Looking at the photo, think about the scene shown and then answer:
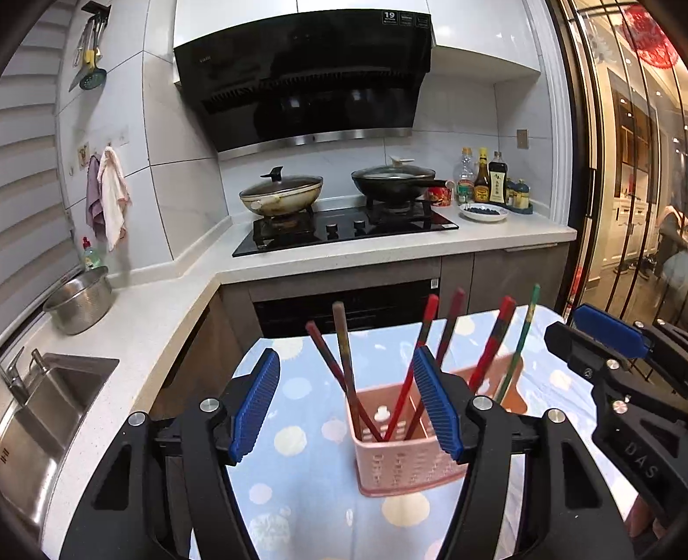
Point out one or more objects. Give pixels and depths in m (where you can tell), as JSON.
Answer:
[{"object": "glass sliding door", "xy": [628, 171]}, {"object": "corner countertop", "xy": [170, 302], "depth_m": 0.591}, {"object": "pink perforated utensil holder", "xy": [410, 460], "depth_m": 0.193}, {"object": "gas hob", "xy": [344, 228], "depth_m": 0.939}, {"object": "sink", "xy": [43, 403]}, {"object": "blue dotted cloth", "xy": [301, 477], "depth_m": 0.268}]

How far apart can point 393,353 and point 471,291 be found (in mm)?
548

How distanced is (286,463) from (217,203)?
1123mm

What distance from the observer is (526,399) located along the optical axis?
320 mm

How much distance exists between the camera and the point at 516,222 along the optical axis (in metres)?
0.895

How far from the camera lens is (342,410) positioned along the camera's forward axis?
36.3 cm

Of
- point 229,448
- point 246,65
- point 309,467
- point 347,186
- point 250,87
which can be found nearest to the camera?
point 229,448

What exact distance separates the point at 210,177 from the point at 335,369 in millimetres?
1118

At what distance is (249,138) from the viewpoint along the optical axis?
101.0 centimetres

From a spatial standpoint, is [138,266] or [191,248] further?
[191,248]

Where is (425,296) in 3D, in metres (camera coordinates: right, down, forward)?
(0.267, 0.055, 0.852)

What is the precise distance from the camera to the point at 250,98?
828mm

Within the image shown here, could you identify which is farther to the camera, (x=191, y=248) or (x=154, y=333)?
(x=191, y=248)

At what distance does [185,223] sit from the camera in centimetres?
80.6

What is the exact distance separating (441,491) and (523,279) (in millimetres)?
887

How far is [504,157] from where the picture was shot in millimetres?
1150

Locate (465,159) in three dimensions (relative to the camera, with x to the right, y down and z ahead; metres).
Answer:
(0.594, -0.594, 1.131)

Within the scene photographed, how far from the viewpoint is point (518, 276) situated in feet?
2.795
